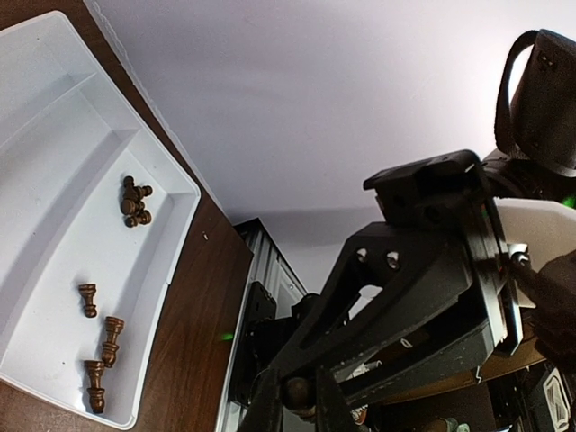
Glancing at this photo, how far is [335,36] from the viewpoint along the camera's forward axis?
1.142ft

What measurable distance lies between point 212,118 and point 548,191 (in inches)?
16.90

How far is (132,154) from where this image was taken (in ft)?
0.989

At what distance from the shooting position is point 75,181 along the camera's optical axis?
0.731ft

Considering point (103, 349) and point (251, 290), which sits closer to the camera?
point (103, 349)

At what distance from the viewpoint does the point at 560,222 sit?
7.6 cm

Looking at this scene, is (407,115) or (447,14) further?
(407,115)

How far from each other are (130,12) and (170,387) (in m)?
0.489

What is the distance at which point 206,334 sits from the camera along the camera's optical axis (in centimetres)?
33.9

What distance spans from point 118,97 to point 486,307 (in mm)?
340

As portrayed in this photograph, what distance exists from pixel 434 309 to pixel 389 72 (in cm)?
37.8

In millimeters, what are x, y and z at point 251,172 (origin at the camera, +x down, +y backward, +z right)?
(-86, -491, -73)

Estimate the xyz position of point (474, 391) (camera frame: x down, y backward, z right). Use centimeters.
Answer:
(194.3, -275.7, 209.0)

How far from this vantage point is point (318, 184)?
50.1 centimetres

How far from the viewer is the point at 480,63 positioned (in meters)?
0.340

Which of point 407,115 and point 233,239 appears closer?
point 407,115

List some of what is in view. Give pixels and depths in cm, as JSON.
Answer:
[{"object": "white tray", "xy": [54, 135], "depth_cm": 20.6}]

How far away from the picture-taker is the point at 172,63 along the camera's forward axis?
0.375 m
